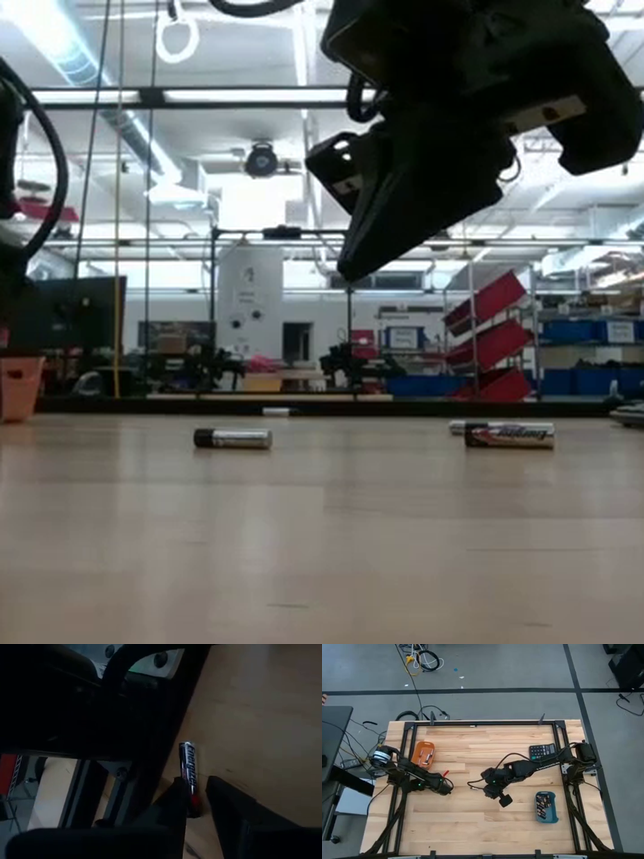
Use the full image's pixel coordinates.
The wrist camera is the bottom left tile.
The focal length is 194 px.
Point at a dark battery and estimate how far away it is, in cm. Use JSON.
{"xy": [189, 766], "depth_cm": 11.0}
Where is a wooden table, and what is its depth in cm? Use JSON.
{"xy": [284, 715], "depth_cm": 8.6}
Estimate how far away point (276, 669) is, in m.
0.09
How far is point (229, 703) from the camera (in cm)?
10.1
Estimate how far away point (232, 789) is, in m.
0.09
